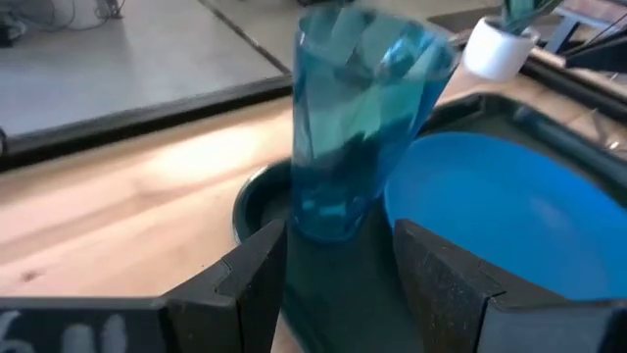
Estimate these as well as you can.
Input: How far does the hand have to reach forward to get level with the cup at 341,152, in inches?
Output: About 3.2 in.
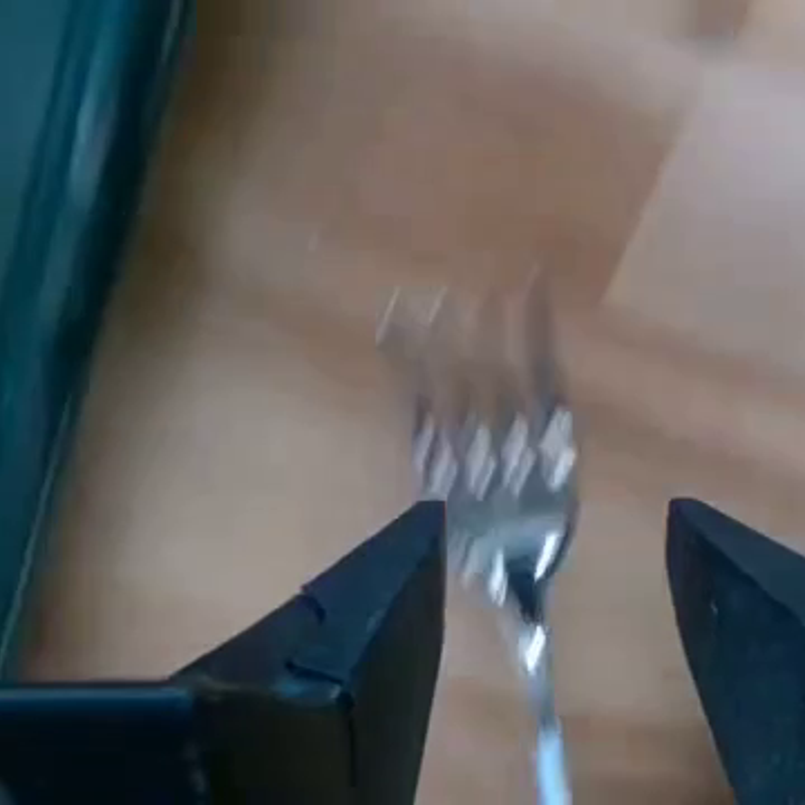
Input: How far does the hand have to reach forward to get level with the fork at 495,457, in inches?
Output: About 0.7 in.
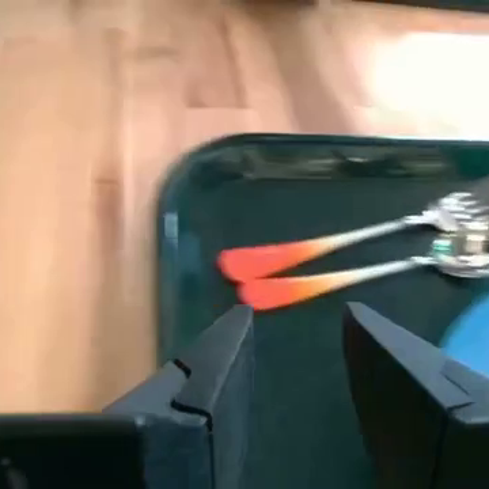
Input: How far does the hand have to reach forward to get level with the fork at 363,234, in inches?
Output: About 6.2 in.
